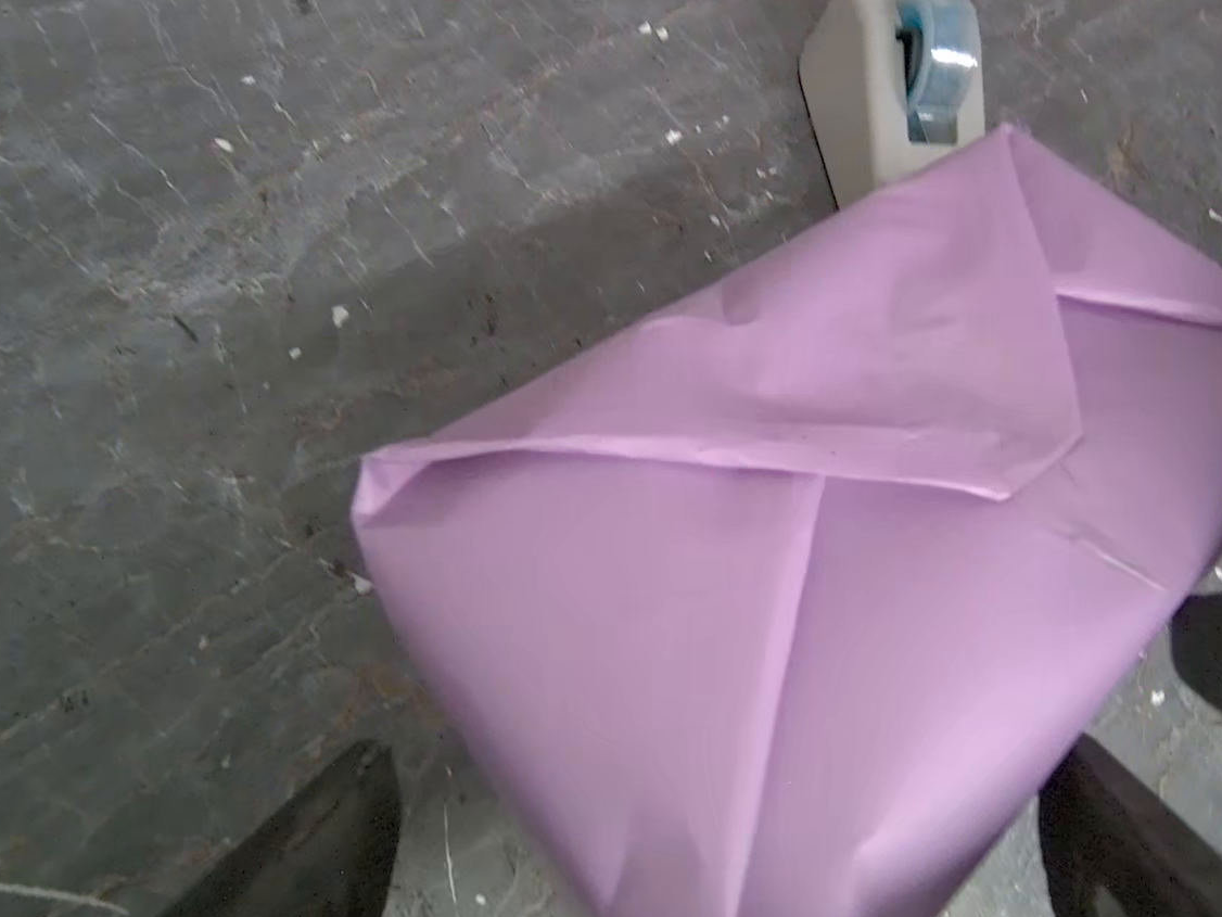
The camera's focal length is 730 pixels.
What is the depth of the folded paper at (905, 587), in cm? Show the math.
Physical size ≈ 7.4 cm
Edge pixels: (625, 330), (1074, 743)
Size in pixels = sqrt((1074 - 625)^2 + (743 - 330)^2) = 610 px
Depth = focal length * physical size / size in pixels = 730 * 7.4 / 610 = 8.9 cm
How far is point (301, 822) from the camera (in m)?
0.083
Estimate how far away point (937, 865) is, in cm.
7.4
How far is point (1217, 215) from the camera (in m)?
0.365
